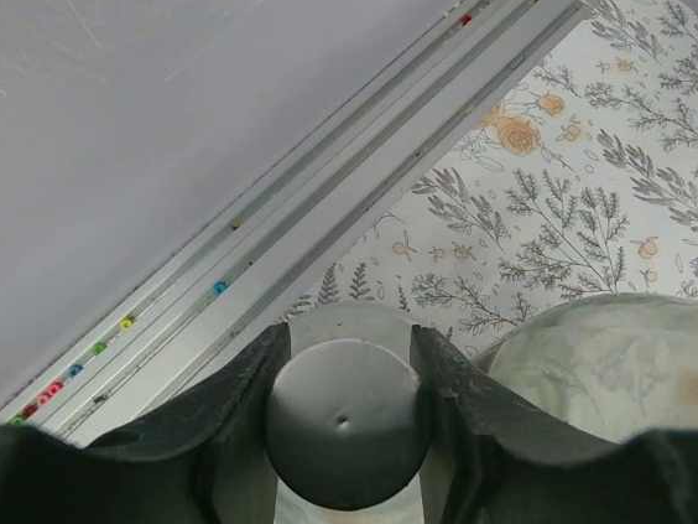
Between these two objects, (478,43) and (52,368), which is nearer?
(52,368)

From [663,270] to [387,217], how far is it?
0.191m

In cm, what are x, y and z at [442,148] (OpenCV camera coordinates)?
(6.8, -8.3, 38.7)

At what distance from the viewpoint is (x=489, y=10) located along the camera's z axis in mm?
452

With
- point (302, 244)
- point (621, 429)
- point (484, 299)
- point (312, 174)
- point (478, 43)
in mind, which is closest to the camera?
point (621, 429)

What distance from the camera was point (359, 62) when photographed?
413mm

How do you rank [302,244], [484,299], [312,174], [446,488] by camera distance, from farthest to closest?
1. [312,174]
2. [302,244]
3. [484,299]
4. [446,488]

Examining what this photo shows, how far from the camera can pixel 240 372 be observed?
104mm

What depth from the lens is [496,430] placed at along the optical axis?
2.97 inches

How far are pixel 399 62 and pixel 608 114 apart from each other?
0.168m

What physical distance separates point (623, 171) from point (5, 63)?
36.9 centimetres

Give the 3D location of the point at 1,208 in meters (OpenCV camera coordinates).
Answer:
(-0.161, -0.025, 0.250)

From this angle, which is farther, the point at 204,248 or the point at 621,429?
the point at 204,248

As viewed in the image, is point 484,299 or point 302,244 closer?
point 484,299

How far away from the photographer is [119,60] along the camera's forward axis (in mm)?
240

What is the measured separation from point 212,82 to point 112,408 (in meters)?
0.213

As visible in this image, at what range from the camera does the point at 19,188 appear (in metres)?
0.250

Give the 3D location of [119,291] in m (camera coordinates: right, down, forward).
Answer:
(-0.166, 0.022, 0.389)

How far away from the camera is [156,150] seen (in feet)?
1.000

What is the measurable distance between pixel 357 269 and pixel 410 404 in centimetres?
25.6

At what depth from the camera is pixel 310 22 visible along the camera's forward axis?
327mm

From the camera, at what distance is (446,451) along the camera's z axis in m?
0.096

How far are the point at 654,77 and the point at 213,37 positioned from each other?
12.91 inches
